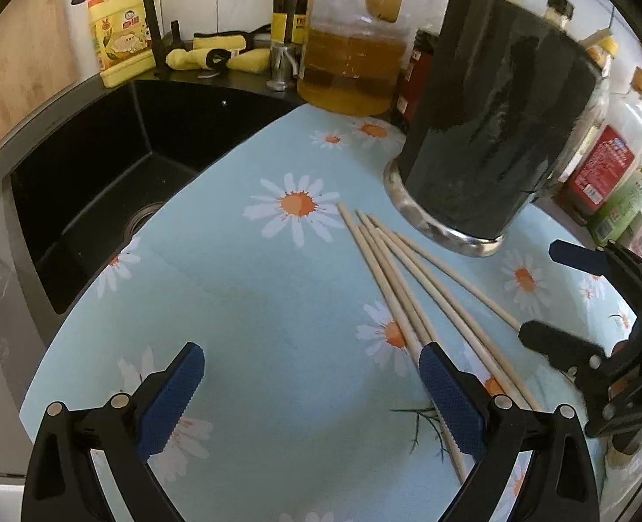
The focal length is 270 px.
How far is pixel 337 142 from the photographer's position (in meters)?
0.225

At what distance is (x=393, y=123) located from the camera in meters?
0.263

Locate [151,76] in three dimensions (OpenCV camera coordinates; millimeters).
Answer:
(-311, -352, 337)

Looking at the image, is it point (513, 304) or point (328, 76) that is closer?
point (513, 304)

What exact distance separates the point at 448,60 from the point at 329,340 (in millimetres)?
166

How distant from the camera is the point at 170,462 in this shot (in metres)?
0.084

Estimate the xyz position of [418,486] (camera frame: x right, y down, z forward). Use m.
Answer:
(0.050, 0.110, 0.091)

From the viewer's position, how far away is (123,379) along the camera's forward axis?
0.331 ft

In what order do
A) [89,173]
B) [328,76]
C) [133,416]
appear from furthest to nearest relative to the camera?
1. [89,173]
2. [328,76]
3. [133,416]

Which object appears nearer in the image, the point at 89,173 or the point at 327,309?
the point at 327,309

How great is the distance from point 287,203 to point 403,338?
0.111 meters

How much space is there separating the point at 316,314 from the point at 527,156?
0.147 meters

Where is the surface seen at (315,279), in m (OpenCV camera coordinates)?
(-0.003, 0.010, 0.148)

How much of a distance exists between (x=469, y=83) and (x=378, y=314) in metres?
0.136

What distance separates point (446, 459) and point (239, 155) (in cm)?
25.0

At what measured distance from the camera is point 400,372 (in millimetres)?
124

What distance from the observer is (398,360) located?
5.01 inches

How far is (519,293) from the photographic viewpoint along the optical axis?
16.1 centimetres

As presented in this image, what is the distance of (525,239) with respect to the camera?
7.65 inches

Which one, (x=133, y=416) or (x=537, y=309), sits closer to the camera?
(x=133, y=416)

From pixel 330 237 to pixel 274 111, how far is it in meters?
0.214

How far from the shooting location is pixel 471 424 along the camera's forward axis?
2.44 inches

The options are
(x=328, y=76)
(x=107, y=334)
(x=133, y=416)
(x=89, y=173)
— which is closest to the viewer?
(x=133, y=416)
